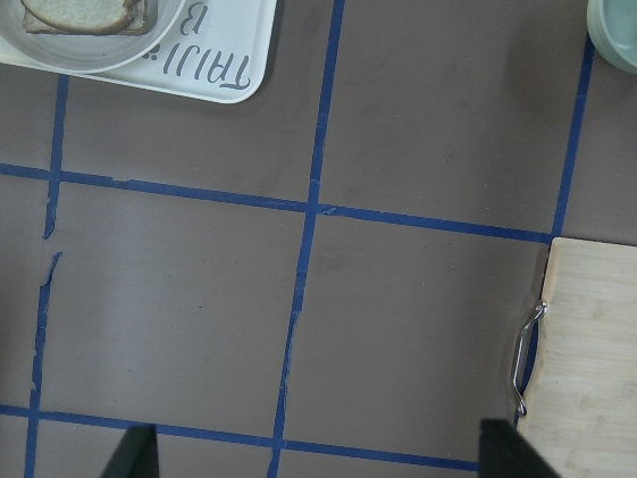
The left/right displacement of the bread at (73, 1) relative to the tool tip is 18 cm left.
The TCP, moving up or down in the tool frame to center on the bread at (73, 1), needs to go 23 cm up.
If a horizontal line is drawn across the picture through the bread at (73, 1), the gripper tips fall below it.
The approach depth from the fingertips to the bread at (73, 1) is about 31 cm.
